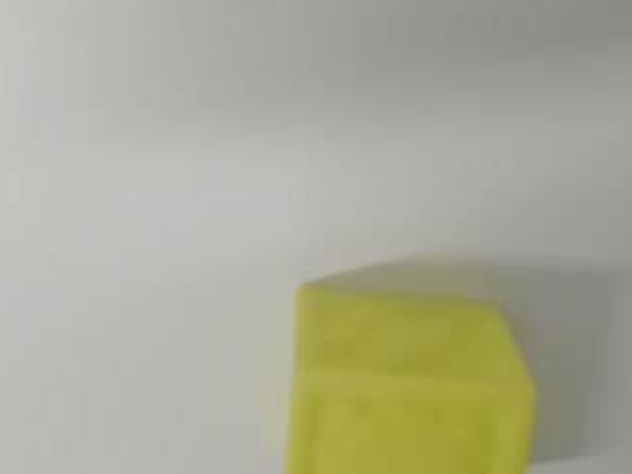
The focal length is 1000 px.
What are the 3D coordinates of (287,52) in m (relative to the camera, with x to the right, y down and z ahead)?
(-0.007, -0.046, 0.250)

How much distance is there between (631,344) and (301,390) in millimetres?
103

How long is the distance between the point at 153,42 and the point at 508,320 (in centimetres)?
11.9

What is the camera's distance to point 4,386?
278 millimetres

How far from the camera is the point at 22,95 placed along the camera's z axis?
0.25 meters

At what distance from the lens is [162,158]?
10.19 inches

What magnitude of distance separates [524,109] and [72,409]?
14.8cm

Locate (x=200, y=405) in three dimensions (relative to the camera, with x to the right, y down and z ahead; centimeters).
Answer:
(-3.2, 4.7, 28.0)

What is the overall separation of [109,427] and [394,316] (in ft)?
0.29

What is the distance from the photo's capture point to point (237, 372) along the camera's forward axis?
27.6 centimetres

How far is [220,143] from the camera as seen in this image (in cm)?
25.7

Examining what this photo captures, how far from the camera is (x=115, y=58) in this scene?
9.89 inches

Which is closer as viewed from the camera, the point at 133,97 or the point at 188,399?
the point at 133,97

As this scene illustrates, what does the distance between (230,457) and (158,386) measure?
2.9 cm

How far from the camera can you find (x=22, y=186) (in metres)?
0.26

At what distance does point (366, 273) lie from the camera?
0.27m

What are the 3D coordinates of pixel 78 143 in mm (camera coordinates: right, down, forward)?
(-61, -24, 258)

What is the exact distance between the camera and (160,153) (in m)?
0.26

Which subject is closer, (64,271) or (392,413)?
(392,413)

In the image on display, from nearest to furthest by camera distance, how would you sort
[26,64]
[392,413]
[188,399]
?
[392,413]
[26,64]
[188,399]

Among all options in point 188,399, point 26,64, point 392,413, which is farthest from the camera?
point 188,399

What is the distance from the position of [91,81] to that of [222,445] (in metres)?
0.11

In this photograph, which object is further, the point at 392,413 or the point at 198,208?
the point at 198,208
